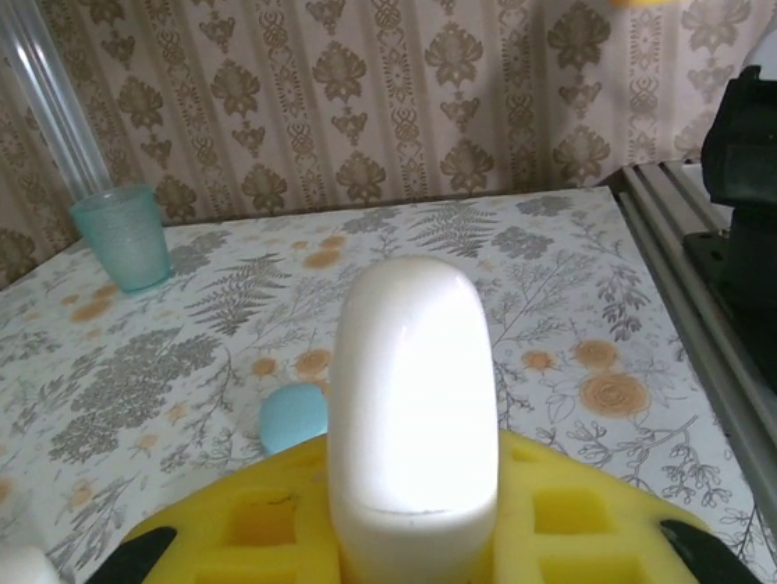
(1) Where should a highlight box go to cover the teal cup, right or left?
Solution: left
(2) Suppose two copies of the teal cup slid sideways at the same speed in opposite directions. Which way, right or left, is the one that exits the photo first going?
Solution: left
